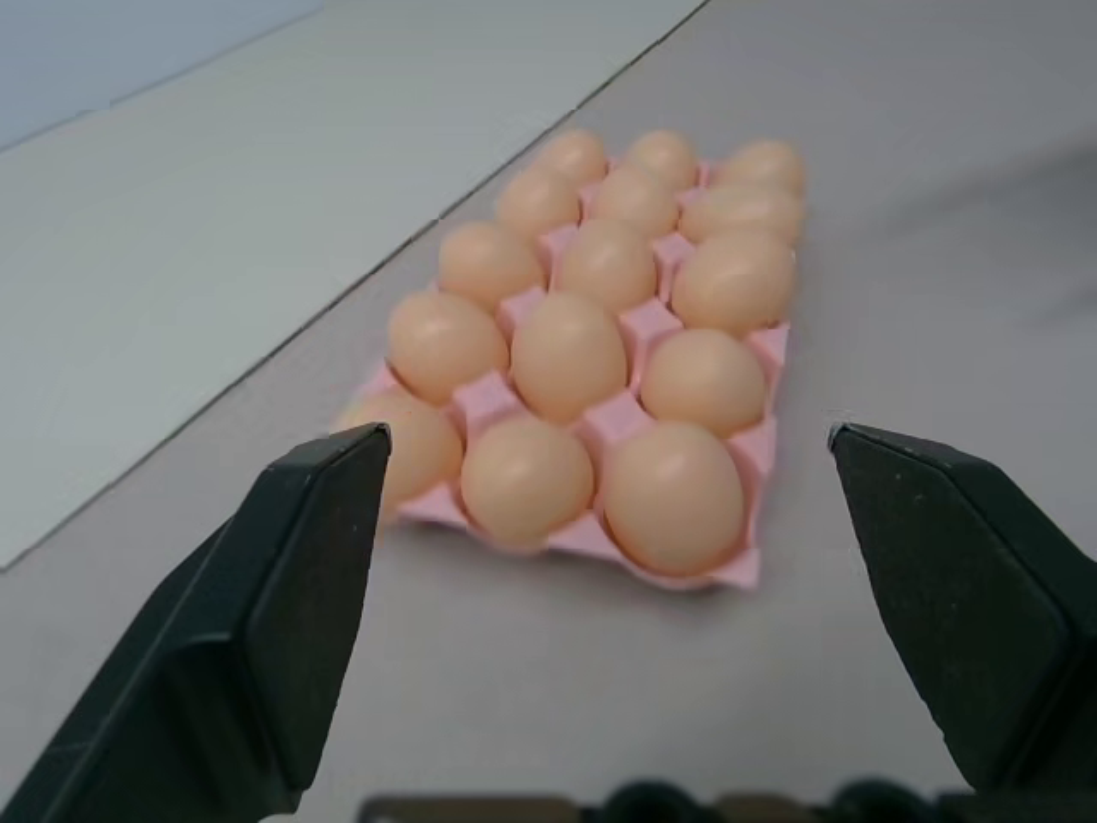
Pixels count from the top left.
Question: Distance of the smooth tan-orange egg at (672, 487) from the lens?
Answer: about 0.176 m

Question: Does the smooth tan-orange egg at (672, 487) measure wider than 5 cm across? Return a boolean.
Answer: false

